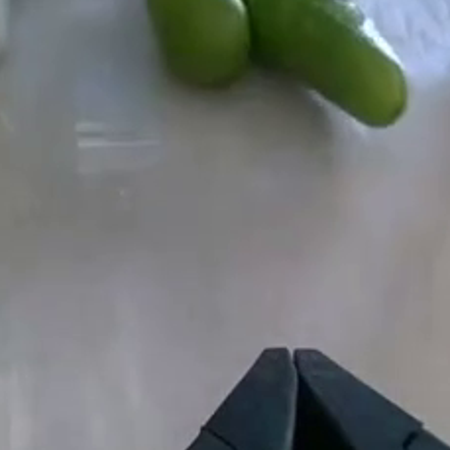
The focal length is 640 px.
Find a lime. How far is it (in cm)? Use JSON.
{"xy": [197, 8], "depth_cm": 27.5}
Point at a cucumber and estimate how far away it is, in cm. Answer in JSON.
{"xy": [315, 36], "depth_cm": 27.9}
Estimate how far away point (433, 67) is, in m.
0.334
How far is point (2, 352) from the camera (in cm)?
22.2
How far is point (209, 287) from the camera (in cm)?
24.5
